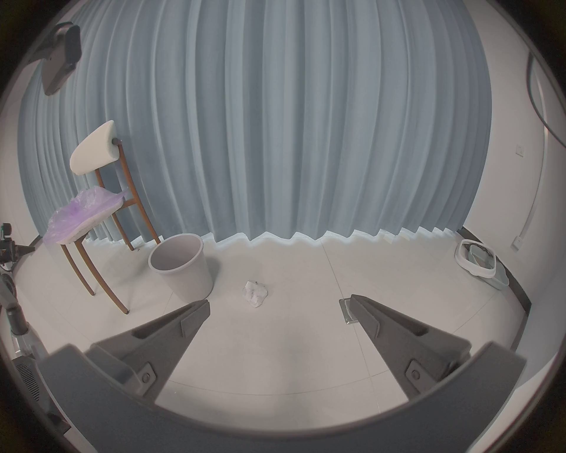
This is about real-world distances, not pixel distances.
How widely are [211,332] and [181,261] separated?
35.1 centimetres

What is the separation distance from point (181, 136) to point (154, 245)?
75.1cm

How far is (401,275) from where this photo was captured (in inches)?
26.85

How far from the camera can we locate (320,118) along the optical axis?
583 millimetres

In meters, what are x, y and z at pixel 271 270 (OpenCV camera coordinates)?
(-0.057, 0.214, 0.749)

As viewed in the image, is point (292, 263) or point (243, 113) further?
point (292, 263)

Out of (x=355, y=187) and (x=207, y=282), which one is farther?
(x=355, y=187)

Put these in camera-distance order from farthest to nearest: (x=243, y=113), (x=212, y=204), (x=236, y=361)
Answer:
1. (x=212, y=204)
2. (x=243, y=113)
3. (x=236, y=361)

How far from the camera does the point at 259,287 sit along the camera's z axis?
0.60 meters

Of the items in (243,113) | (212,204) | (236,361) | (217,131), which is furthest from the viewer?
(212,204)

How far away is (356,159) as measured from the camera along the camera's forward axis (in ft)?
2.27

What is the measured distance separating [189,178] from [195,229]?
314 millimetres

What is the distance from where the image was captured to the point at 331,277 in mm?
708

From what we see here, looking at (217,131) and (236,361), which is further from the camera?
(217,131)

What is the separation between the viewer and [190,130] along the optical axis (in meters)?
0.61

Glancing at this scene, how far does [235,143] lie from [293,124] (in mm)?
277

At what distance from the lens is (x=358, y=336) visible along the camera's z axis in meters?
0.46

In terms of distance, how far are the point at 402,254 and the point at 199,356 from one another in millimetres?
1168

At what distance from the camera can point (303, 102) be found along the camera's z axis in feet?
1.82

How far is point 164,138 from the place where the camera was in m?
0.55

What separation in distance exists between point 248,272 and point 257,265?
61 millimetres

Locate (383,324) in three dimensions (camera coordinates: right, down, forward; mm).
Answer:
(52, 50, 61)

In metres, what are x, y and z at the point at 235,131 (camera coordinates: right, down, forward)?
(-0.215, -0.440, 0.615)
